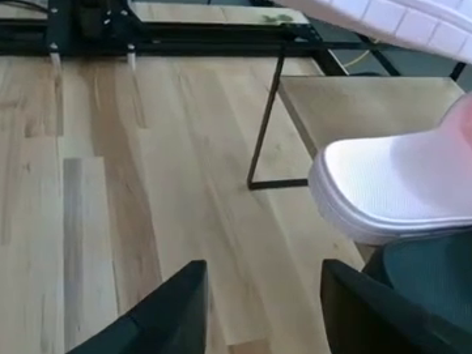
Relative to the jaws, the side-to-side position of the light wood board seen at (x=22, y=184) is 230 mm left.
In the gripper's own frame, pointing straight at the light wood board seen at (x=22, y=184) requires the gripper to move down.
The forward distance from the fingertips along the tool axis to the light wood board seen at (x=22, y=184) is 327 mm.
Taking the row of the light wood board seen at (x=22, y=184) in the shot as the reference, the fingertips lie below it.
